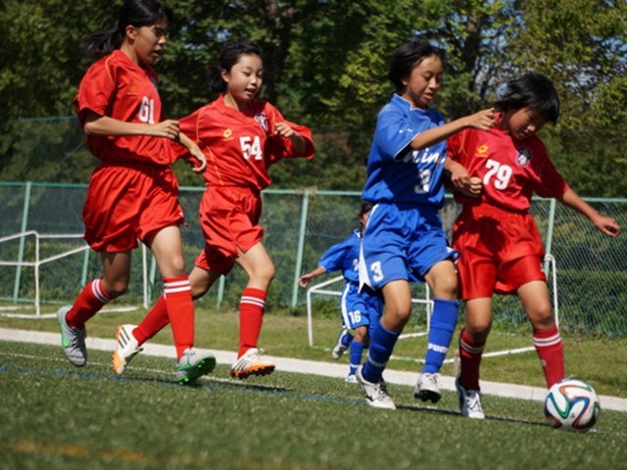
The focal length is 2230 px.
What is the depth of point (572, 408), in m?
12.336
